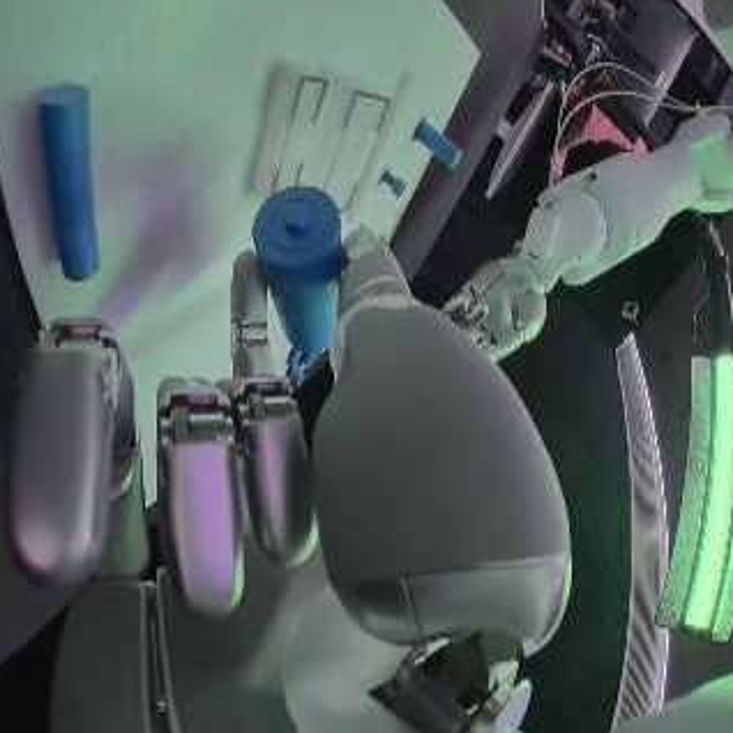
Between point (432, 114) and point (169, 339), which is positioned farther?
point (432, 114)

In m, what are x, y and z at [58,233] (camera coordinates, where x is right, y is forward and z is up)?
(-0.088, 0.058, 0.031)

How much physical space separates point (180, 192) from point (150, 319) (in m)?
0.057

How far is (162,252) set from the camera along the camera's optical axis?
113 millimetres

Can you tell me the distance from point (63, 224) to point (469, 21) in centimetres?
31.1

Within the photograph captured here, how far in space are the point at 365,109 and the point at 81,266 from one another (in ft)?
0.480

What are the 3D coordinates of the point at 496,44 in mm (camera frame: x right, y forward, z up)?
(170, 281, 299)

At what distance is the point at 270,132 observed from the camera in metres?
0.124

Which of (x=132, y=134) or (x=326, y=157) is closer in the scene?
(x=132, y=134)

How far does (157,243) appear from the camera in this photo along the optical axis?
4.27 inches

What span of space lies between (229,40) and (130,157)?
0.049 meters

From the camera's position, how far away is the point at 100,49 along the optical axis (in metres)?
0.046

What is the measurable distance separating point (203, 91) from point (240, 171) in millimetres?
42

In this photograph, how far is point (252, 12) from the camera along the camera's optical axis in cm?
7.8

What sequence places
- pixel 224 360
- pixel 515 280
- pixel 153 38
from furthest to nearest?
pixel 515 280 → pixel 224 360 → pixel 153 38

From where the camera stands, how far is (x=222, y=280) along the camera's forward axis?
16.2cm

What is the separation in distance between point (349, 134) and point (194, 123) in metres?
0.087

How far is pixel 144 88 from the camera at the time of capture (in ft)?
0.214

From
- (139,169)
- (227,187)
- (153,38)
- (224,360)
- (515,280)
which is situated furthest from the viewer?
(515,280)

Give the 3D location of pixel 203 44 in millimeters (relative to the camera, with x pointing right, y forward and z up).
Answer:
(-51, 73, 88)

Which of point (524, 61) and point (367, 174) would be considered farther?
point (524, 61)

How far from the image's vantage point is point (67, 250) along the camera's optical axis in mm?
61

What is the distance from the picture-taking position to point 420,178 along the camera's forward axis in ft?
1.182
